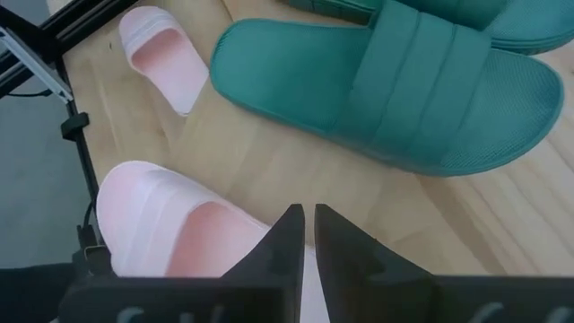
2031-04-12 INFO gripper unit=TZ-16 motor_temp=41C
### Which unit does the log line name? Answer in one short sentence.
The log line names unit TZ-16.

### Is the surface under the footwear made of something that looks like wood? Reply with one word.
Yes

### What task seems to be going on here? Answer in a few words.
Picking up or arranging slippers.

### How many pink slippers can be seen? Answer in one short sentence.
Two pink slippers can be seen.

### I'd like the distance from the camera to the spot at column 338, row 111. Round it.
0.21 m

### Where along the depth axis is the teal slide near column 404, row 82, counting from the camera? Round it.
0.18 m

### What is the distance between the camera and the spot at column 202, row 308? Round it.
0.04 m

